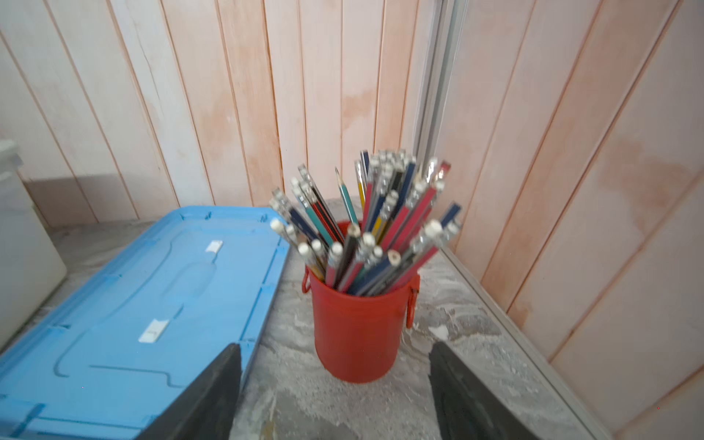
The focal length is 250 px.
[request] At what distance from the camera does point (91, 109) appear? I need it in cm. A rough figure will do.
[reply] around 38 cm
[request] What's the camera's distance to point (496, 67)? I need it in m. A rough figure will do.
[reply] around 0.33 m
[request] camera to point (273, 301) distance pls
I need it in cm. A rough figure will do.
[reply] around 31 cm
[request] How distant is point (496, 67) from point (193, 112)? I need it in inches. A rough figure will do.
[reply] around 18 in
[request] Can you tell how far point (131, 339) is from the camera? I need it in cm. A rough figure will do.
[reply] around 27 cm
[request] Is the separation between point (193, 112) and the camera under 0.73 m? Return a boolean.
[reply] true
